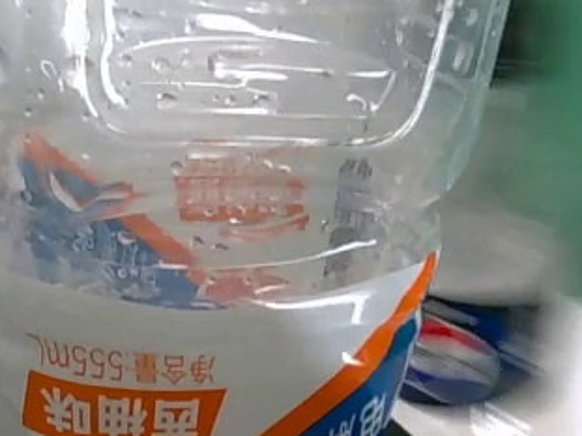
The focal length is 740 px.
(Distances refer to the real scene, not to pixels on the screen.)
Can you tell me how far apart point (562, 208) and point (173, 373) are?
16.4 centimetres

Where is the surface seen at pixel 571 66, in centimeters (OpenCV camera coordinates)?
(7.3, -3.9, 20.6)

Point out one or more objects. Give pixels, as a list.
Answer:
- clear plastic bottle (212, 234)

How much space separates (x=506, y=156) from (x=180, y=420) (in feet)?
0.474

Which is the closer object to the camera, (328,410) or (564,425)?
(328,410)

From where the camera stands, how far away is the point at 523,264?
208 mm

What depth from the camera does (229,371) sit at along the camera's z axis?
8.5 centimetres

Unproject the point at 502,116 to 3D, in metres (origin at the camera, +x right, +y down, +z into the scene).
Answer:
(0.055, -0.026, 0.206)

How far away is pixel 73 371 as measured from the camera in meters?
0.082

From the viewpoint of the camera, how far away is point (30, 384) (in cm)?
8.3

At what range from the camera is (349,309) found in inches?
3.52

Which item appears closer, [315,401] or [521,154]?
[315,401]

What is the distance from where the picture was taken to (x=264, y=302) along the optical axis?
85mm

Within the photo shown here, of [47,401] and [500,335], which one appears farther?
[500,335]

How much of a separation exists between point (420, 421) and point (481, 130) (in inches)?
3.53

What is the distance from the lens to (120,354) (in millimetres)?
82

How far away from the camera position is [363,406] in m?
0.095

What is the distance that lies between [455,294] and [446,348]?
0.056ft
